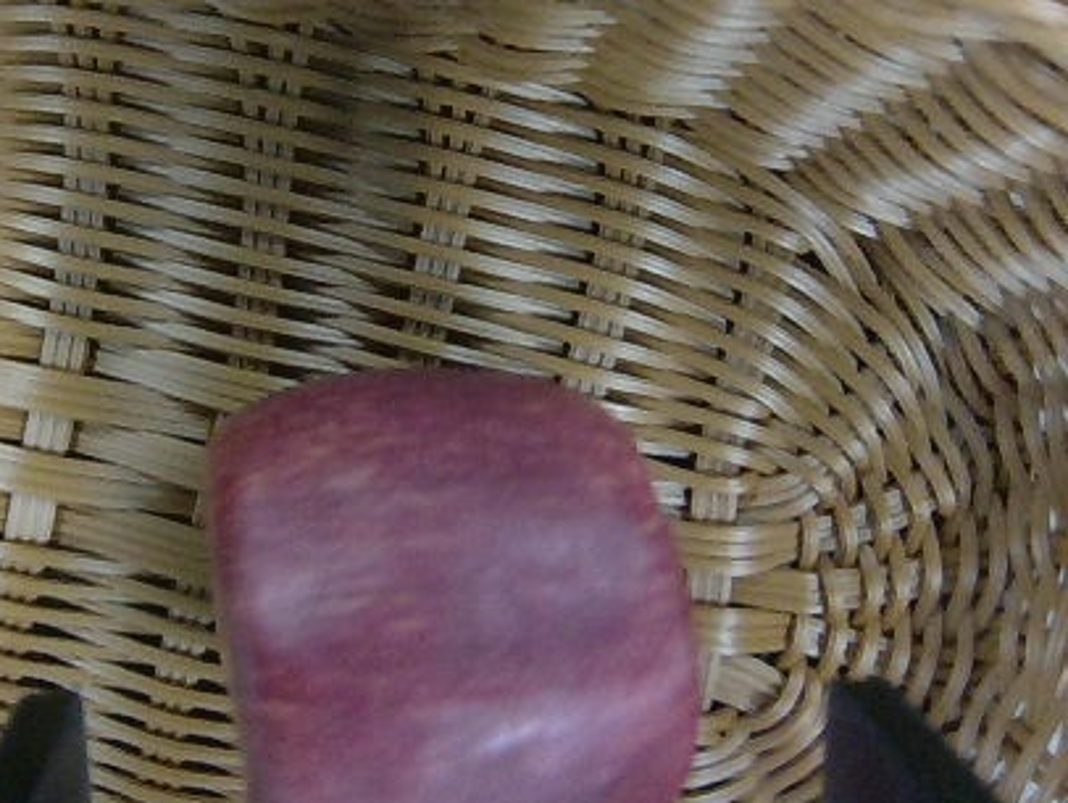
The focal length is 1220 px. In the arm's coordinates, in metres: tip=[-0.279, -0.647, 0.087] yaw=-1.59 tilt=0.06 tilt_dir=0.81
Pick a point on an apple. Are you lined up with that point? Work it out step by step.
Apple: at (453, 609)
Spot straight below the gripper: (446, 691)
Gap right in the picture: about 0.002 m
Gap up in the picture: about 0.010 m
Picture right, in the arm's axes = (cos(yaw), sin(yaw)) = (cos(-1.59), sin(-1.59)) = (-0.019, -1.000)
Picture up, in the arm's axes = (-sin(yaw), cos(yaw)) = (1.000, -0.019)
Move = gap right * picture right + gap up * picture up = 0.002 * (-0.019, -1.000) + 0.010 * (1.000, -0.019) = (0.010, -0.002) m
New position = tip + move = (-0.279, -0.647) + (0.010, -0.002) = (-0.269, -0.649) m
Distance to move = sqrt(0.010^2 + (-0.002)^2) = 0.010 m
Lined up (within 0.02 m)? 0.010 < 0.02, so yes
